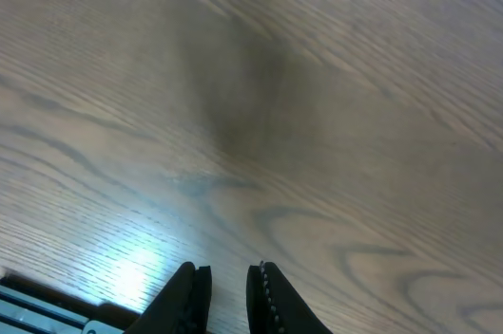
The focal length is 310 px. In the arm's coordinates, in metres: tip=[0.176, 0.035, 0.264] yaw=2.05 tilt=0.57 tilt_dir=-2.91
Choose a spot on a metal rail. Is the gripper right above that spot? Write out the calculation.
Metal rail: pixel (38, 308)
Going straight down, the gripper lands at: (193, 220)
Error right in the picture ≈ -0.161 m
Error up in the picture ≈ -0.091 m
Picture right, in the arm's axes = (cos(yaw), sin(yaw)) = (cos(2.05), sin(2.05)) = (-0.461, 0.887)
Picture up, in the arm's axes = (-sin(yaw), cos(yaw)) = (-0.887, -0.461)
Move = error right × picture right + error up × picture up = -0.161 × (-0.461, 0.887) + (-0.091) × (-0.887, -0.461) = (0.155, -0.101) m
New position = tip + move = (0.176, 0.035) + (0.155, -0.101) = (0.331, -0.066) m
Length of the move = √(0.155² + (-0.101)²) = 0.185 m
Lined up (within 0.02 m)? 0.185 ≥ 0.02, so no
